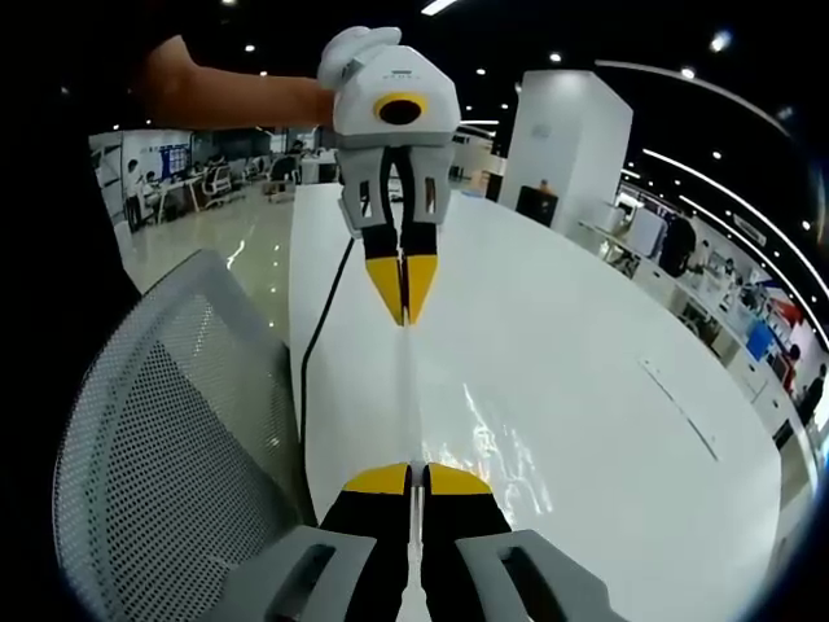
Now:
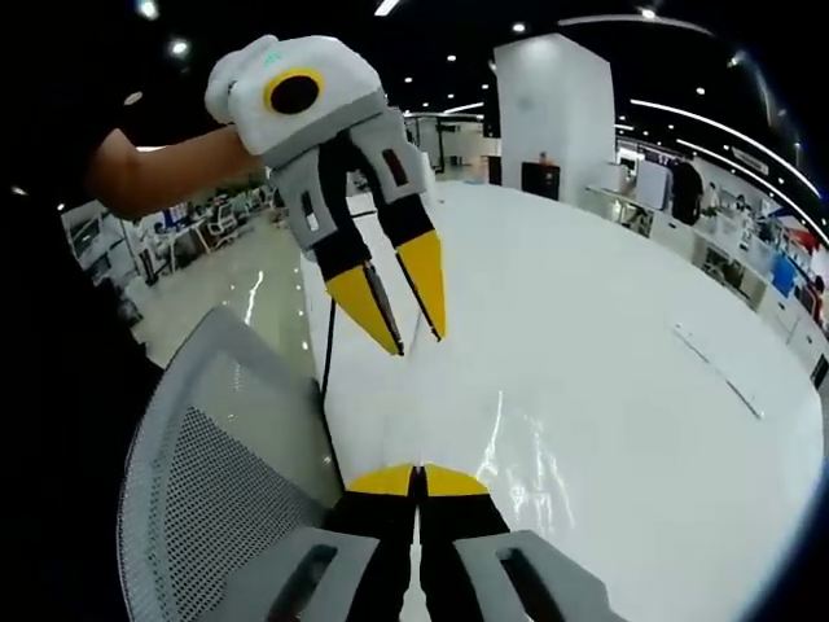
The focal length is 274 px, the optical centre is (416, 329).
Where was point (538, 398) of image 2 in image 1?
[506, 401]
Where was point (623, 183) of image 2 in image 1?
[617, 225]
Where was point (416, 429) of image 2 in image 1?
[382, 410]
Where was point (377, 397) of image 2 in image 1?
[347, 372]
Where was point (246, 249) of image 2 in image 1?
[234, 215]
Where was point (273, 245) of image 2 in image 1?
[261, 217]
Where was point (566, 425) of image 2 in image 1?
[531, 431]
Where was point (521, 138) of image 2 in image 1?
[527, 163]
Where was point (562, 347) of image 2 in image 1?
[535, 359]
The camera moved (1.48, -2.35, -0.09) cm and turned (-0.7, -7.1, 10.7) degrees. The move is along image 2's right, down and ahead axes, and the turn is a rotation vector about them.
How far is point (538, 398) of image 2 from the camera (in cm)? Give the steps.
Match in image 1: (506, 401)
Lens distortion: too large to triangulate
Depth by eye ≈ 29.0 cm
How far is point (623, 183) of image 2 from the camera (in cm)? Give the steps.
Match in image 1: (617, 225)
Lens distortion: too large to triangulate
Depth by eye ≈ 162.0 cm
